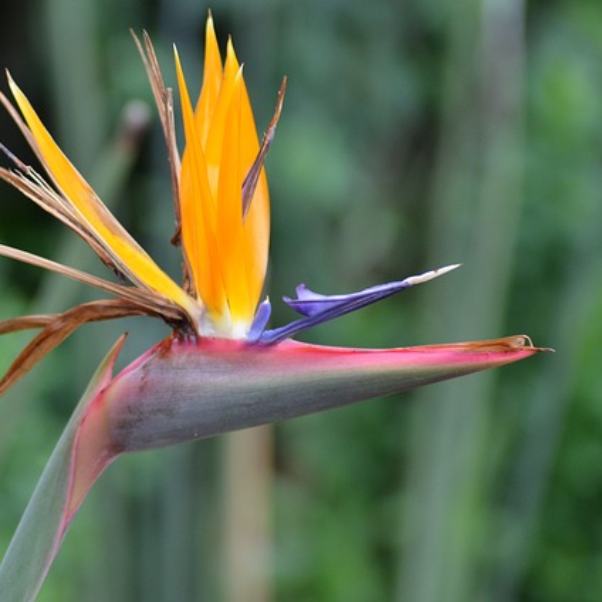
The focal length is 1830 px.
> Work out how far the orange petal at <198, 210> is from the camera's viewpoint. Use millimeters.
Roughly 620mm.
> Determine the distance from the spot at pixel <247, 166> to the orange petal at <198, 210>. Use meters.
Approximately 0.033m.
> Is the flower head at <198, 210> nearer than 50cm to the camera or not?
nope
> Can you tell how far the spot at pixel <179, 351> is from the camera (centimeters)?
The spot at pixel <179, 351> sits about 59.6cm away.
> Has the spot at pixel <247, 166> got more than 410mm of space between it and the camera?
yep
